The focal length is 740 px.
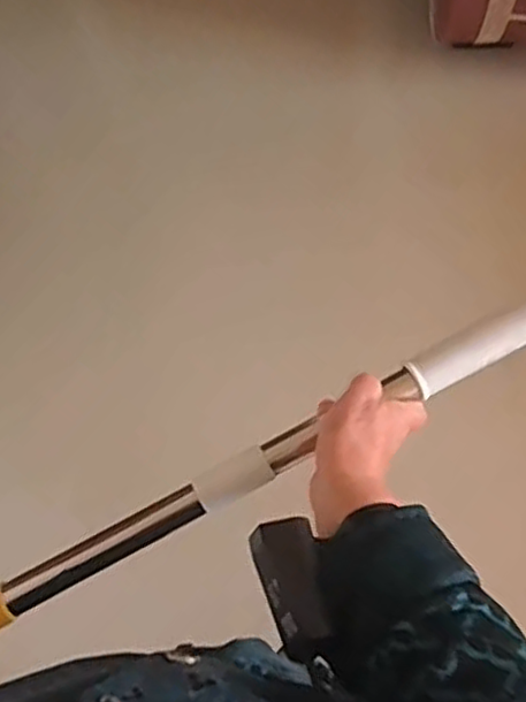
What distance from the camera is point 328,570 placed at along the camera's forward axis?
1.349ft

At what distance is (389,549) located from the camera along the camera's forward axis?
39.5 cm

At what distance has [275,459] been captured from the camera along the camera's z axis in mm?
535

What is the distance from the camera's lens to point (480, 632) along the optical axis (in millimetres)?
356

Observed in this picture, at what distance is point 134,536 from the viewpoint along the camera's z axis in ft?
1.746

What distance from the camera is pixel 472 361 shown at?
53.9 cm

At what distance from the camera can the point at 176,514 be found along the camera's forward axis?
0.531m

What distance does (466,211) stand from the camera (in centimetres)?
182.3
